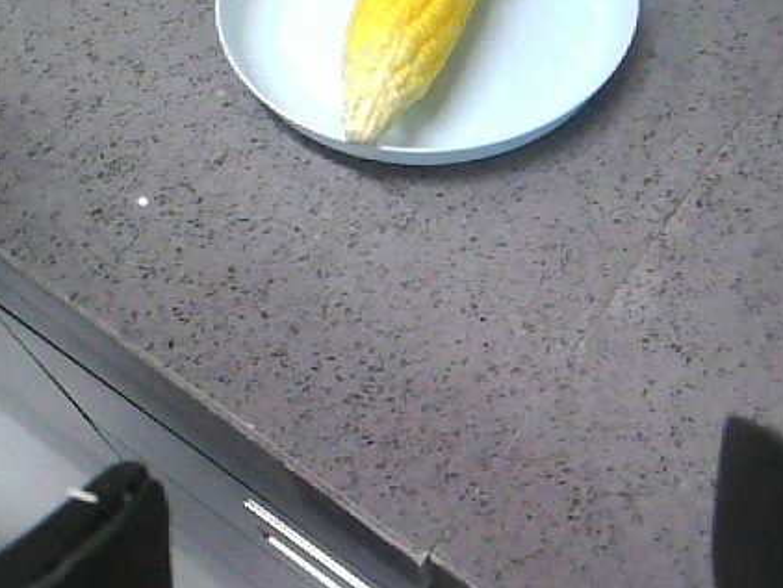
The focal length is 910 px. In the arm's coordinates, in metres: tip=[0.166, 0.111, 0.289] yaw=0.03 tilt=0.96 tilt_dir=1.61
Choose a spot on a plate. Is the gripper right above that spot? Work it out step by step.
Plate: pixel (546, 32)
Going straight down, the gripper lands: below the picture
Error right in the picture ≈ 0.043 m
Error up in the picture ≈ 0.281 m
Picture right, in the arm's axes = (cos(yaw), sin(yaw)) = (cos(0.03), sin(0.03)) = (1.000, 0.030)
Picture up, in the arm's axes = (-sin(yaw), cos(yaw)) = (-0.030, 1.000)
Move = error right × picture right + error up × picture up = 0.043 × (1.000, 0.030) + 0.281 × (-0.030, 1.000) = (0.035, 0.282) m
New position = tip + move = (0.166, 0.111) + (0.035, 0.282) = (0.201, 0.393) m
Length of the move = √(0.035² + 0.282²) = 0.284 m
Lined up (within 0.02 m)? 0.284 ≥ 0.02, so no
